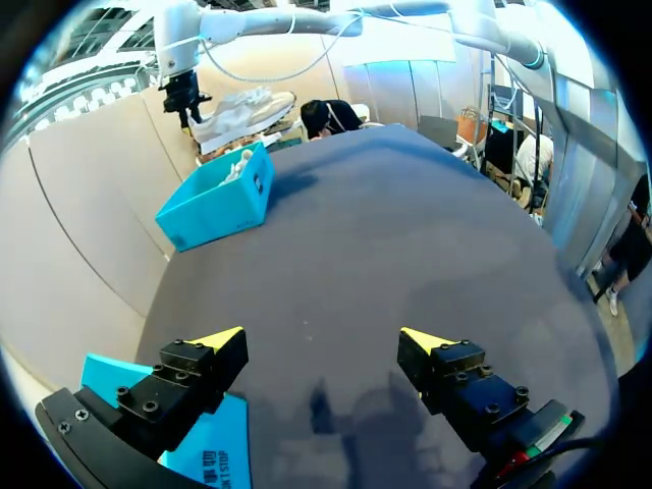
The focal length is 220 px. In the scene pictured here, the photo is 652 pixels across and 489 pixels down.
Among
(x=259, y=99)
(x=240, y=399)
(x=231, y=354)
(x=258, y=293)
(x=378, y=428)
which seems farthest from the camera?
(x=259, y=99)

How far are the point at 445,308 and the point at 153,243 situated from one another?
7.400 ft

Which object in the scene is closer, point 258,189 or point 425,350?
point 425,350

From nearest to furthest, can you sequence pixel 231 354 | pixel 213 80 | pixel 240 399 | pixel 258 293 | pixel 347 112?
1. pixel 231 354
2. pixel 240 399
3. pixel 258 293
4. pixel 347 112
5. pixel 213 80

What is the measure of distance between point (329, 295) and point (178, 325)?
32.5 cm

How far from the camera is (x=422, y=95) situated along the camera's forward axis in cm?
164.1

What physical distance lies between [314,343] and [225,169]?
0.751 meters

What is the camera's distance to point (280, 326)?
0.316 m

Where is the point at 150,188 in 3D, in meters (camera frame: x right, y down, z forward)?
(-1.747, -0.613, 1.585)

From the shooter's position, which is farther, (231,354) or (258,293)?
(258,293)

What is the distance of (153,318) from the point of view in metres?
0.387

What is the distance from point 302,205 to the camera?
0.554 m

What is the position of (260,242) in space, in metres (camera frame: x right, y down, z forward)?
(-0.146, -0.016, 0.481)

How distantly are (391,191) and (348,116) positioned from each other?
1.284m

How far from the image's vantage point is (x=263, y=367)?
27.1cm

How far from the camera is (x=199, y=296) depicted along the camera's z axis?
0.403m

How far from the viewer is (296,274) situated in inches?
15.17

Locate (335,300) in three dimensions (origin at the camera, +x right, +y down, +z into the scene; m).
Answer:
(0.018, 0.078, 0.329)

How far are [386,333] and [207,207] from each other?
47.6 centimetres

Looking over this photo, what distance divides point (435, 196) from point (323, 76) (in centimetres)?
214.1

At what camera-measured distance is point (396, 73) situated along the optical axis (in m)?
1.535

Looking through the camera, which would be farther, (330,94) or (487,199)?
(330,94)

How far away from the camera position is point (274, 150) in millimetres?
1746
